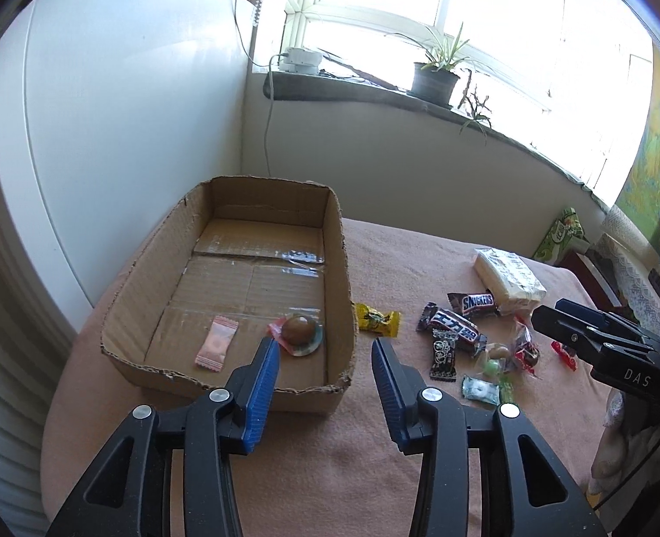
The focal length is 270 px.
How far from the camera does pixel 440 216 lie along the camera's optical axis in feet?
2.68

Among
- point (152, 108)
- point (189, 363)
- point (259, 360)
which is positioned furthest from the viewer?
point (152, 108)

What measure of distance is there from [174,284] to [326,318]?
0.16 m

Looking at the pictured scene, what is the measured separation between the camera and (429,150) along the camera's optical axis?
682mm

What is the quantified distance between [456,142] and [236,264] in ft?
2.31

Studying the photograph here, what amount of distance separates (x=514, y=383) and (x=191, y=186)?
57.4 cm

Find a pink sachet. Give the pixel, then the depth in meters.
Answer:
(216, 343), 0.198 meters

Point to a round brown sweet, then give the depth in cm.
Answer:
(300,330), 21.5 cm

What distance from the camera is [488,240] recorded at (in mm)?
880

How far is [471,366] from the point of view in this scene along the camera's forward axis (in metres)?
0.24

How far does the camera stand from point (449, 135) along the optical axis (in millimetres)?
650

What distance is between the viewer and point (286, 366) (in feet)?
0.67

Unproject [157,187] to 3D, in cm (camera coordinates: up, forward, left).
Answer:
(11.8, 31.5, 24.7)

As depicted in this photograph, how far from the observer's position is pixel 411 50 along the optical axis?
1010 mm

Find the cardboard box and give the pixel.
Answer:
(335, 247)

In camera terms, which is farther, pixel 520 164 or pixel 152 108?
pixel 520 164

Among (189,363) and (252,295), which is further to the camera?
(252,295)

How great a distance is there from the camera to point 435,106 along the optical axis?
599 mm

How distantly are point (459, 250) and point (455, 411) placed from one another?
1.239 ft

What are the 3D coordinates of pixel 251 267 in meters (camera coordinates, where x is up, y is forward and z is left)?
(0.001, 0.282, 0.085)
